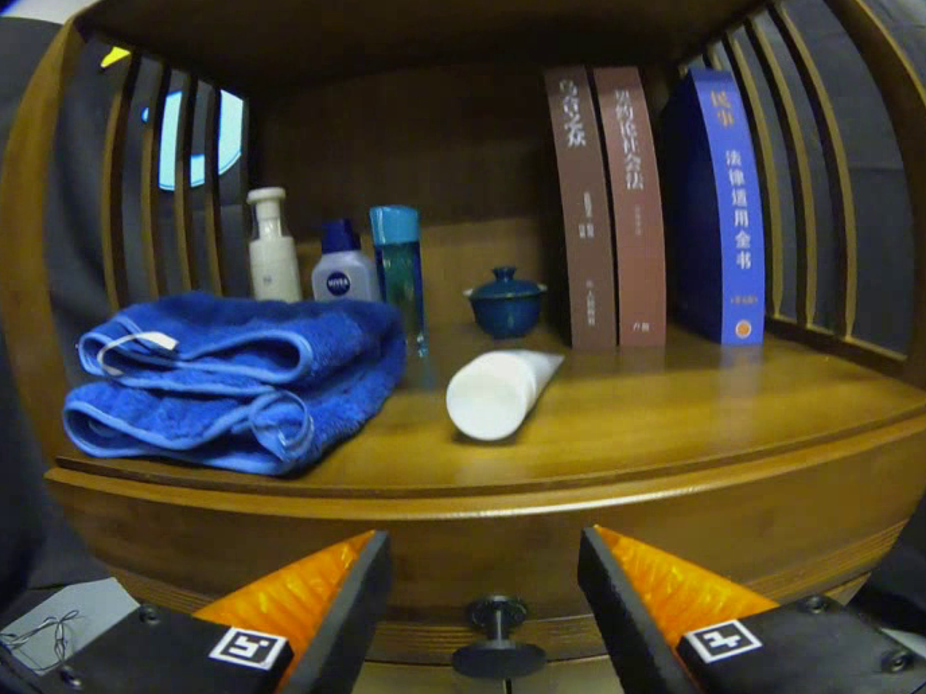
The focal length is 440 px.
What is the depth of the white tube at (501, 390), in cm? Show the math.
Actual span ≈ 3.6 cm
Edge pixels: (462, 367), (534, 409)
Span in pixels = √((534 - 462)² + (409 - 367)²) = 83 px
Depth = focal length × actual span / span in pixels = 440 × 3.6 / 83 = 19.1 cm
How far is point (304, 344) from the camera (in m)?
0.185
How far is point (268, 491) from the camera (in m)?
0.158
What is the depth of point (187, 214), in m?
0.314
